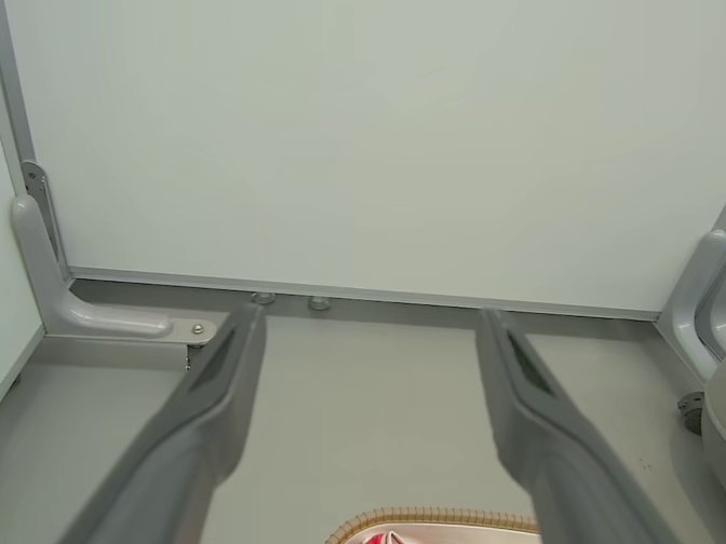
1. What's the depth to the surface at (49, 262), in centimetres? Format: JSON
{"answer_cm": 61.2}
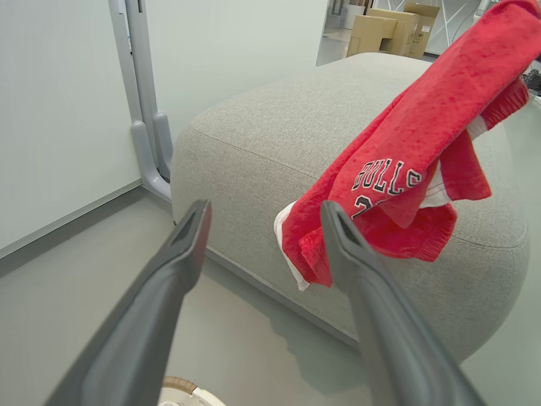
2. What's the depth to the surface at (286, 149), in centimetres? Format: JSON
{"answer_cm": 39.8}
